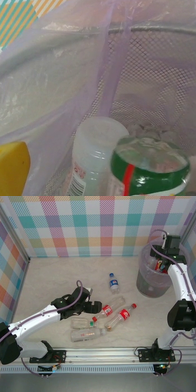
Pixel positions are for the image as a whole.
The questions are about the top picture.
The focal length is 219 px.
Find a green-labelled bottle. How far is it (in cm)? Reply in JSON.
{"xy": [150, 172], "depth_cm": 15.2}
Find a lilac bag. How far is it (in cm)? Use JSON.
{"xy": [114, 30], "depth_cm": 13.5}
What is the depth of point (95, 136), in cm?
19.7
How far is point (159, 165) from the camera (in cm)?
16.0
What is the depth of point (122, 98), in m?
0.198
